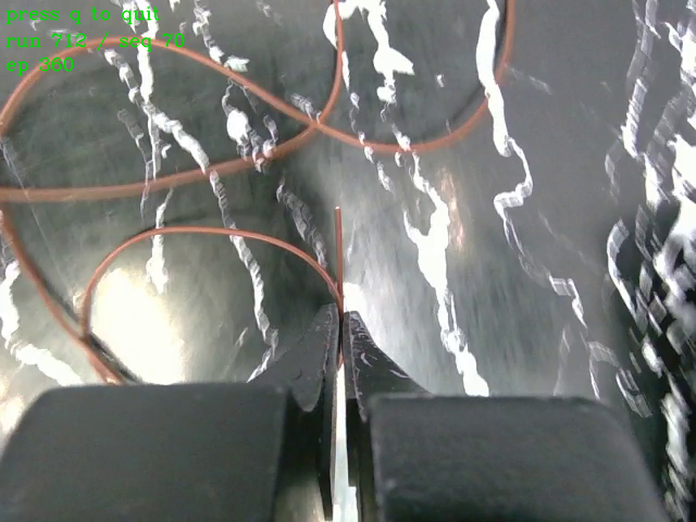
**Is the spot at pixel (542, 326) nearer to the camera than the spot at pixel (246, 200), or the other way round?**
the spot at pixel (246, 200)

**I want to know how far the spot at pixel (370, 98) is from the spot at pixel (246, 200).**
5.6 cm

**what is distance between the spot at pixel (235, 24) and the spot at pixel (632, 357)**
21.7 cm

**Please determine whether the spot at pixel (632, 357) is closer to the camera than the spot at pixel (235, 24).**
no

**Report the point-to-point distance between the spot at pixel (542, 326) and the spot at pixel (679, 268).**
7.3 cm

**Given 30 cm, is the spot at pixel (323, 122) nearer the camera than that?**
yes

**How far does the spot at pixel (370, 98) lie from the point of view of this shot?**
14.8 cm

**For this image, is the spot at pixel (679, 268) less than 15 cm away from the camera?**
no

